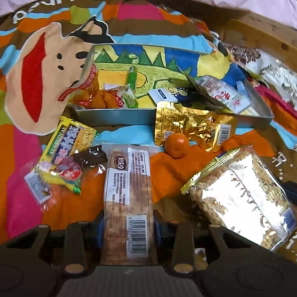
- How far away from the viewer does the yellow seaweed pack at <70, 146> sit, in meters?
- 0.214 m
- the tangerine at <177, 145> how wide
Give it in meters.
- 0.035 m
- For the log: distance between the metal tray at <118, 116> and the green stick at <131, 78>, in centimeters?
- 11.4 cm
